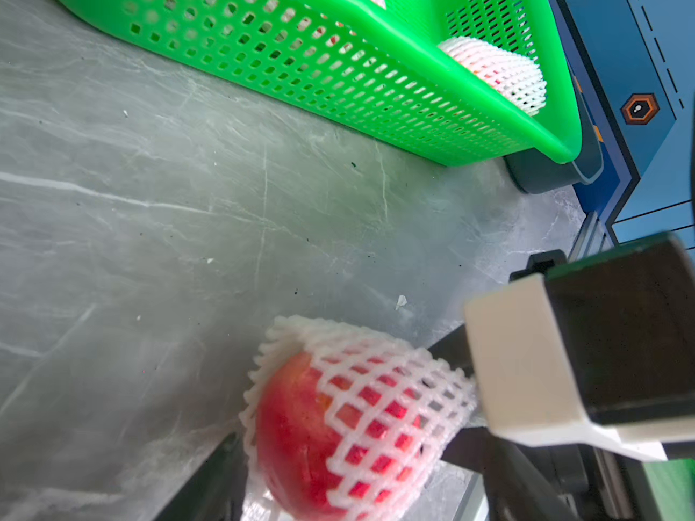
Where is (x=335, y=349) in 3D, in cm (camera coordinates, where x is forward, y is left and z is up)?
(13.2, 0.4, -3.0)

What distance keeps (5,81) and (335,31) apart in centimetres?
12.4

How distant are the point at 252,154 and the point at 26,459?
0.472ft

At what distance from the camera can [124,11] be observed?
0.143 metres

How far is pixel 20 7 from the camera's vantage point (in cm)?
14.6

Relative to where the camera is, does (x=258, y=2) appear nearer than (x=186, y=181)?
Yes

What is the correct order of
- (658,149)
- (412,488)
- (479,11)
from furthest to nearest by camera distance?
1. (658,149)
2. (479,11)
3. (412,488)

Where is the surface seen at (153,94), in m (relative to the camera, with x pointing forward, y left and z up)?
(0.171, 0.089, 0.073)

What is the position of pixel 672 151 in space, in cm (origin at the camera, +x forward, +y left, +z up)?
(50.8, -48.9, 15.3)

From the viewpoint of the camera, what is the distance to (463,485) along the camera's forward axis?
24.2 centimetres

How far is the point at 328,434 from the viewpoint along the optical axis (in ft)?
0.377

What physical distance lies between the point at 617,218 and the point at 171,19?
695mm

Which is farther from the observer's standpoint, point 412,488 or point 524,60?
point 524,60

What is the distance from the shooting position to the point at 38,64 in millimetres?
145

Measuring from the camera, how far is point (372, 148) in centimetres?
26.3

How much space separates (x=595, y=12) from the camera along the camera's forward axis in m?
0.501

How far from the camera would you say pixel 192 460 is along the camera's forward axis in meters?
0.149

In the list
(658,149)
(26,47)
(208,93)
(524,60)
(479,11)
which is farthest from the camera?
(658,149)

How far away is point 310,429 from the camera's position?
0.381ft

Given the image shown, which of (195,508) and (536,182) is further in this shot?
(536,182)

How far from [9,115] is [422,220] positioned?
0.233m

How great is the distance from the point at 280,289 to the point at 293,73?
4.00 inches

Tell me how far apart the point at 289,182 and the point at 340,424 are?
133 mm
